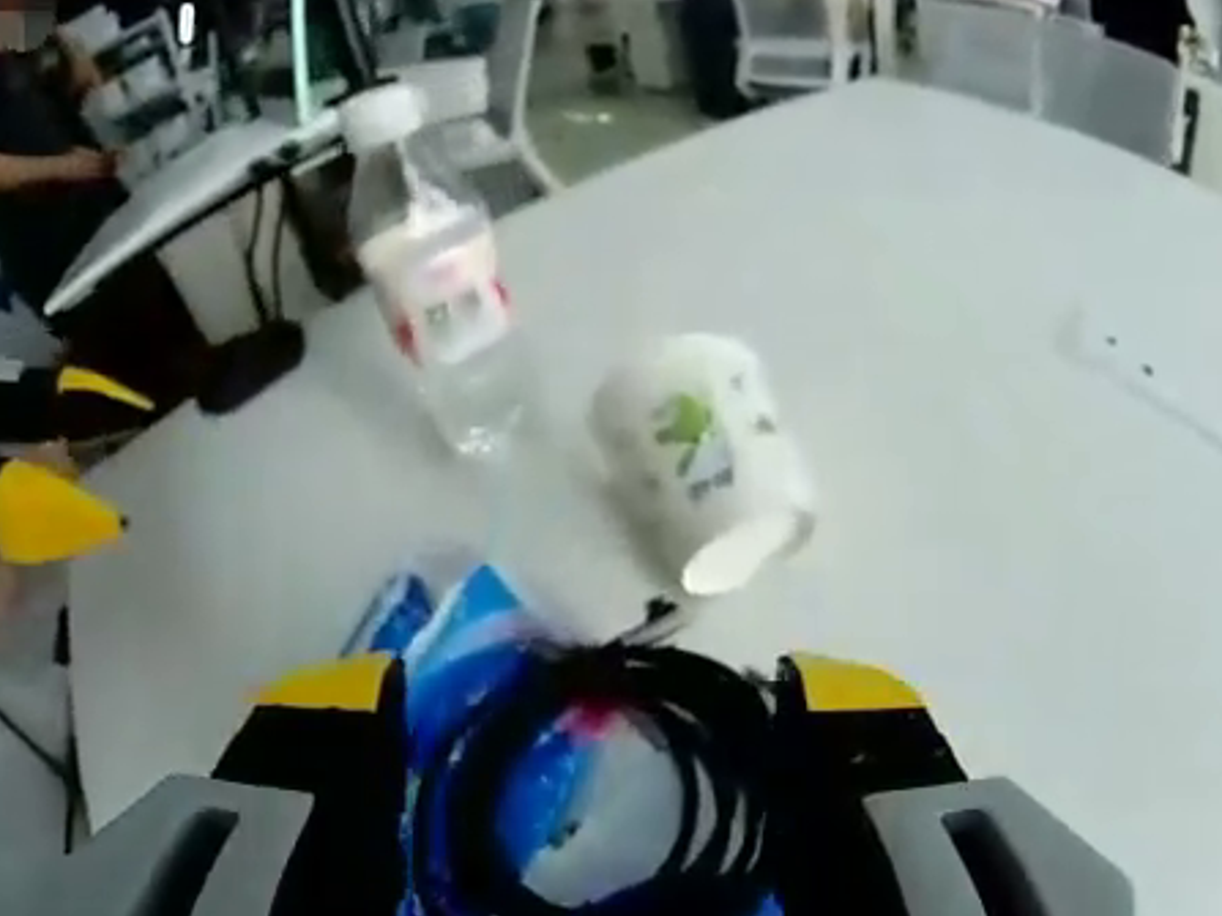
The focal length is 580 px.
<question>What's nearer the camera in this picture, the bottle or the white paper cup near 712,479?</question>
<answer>That would be the white paper cup.</answer>
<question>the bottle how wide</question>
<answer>About 5.2 centimeters, judging by the image.</answer>
